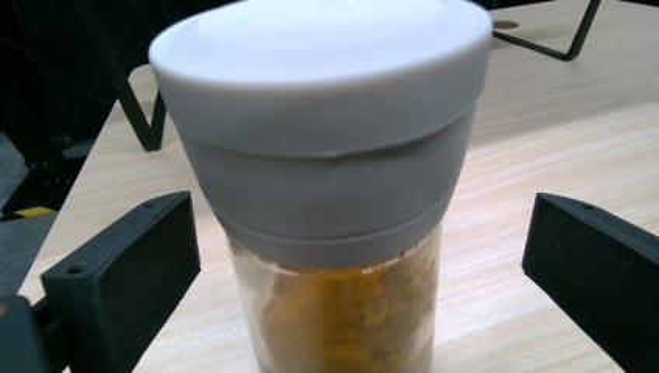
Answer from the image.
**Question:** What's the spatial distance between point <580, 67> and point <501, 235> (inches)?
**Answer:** approx. 13.1 inches

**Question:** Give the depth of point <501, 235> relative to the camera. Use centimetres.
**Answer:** approx. 21.7 centimetres

